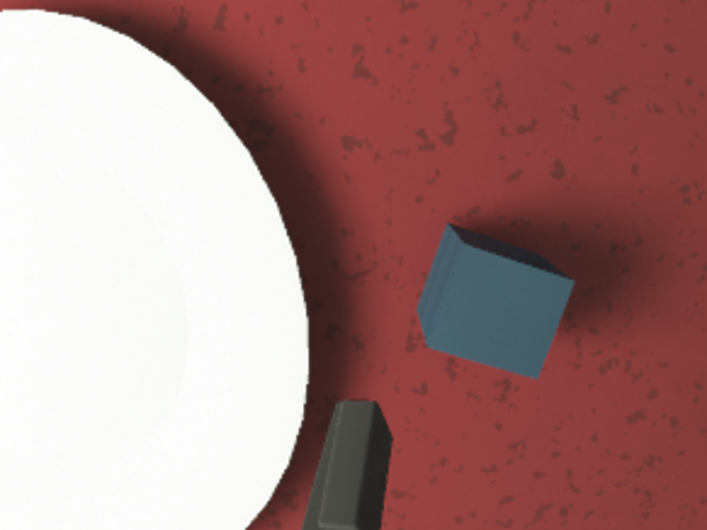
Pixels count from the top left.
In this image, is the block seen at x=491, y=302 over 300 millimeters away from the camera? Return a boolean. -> False
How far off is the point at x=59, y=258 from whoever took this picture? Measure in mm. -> 269
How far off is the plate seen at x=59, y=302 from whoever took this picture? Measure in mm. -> 273
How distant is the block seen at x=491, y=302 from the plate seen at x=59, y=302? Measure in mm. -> 171
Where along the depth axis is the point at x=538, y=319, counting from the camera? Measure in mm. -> 226
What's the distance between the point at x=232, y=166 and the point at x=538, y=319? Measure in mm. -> 116
